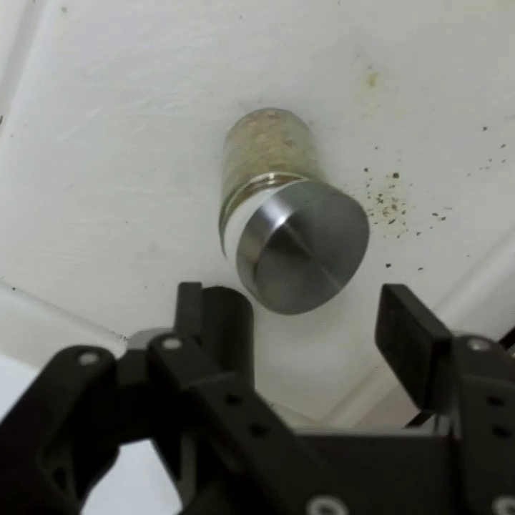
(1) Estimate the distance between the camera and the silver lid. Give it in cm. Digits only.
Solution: 15.8
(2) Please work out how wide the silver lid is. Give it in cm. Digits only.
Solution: 4.2
